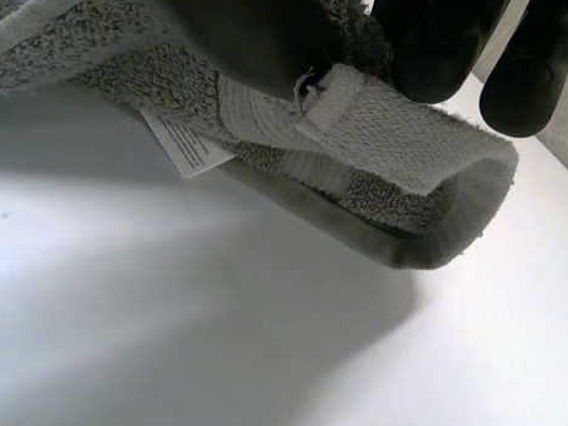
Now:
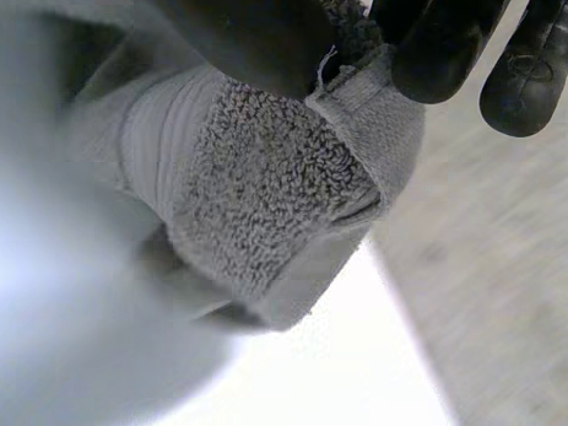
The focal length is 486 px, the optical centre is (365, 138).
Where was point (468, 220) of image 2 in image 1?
out of view
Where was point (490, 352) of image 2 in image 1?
out of view
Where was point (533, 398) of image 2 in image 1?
out of view
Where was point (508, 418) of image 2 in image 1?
out of view
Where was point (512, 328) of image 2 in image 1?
out of view
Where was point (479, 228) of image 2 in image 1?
out of view
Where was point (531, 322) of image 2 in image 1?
out of view
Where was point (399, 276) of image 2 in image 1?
out of view
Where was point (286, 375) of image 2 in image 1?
[550, 246]
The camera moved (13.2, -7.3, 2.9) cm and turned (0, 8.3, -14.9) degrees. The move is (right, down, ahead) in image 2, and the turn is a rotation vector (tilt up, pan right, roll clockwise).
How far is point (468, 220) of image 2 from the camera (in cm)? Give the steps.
Same point in image 1: out of view, so can't triangulate
Depth by eye ≈ 59.0 cm
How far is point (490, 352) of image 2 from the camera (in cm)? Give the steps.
Same point in image 1: out of view, so can't triangulate
Depth by eye ≈ 56.5 cm
